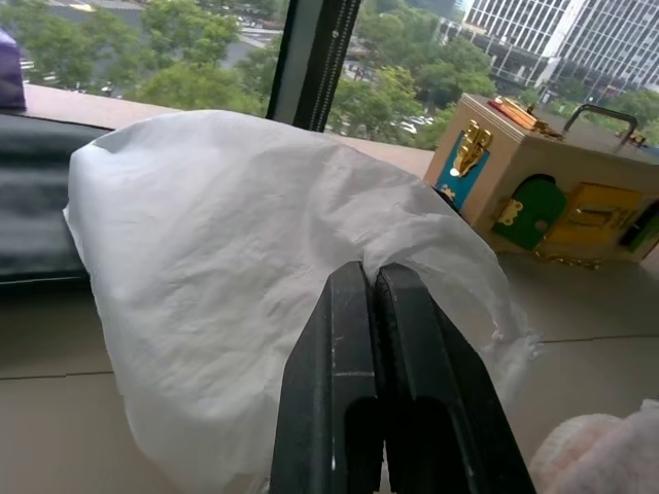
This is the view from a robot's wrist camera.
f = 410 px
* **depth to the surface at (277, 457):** 6 cm.
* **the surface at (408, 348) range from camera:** 7 cm.
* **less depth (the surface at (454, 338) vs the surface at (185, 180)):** The surface at (454, 338).
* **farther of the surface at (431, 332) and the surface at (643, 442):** The surface at (643, 442).
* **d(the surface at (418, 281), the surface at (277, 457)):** 4 cm.
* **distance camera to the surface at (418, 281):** 8 cm.
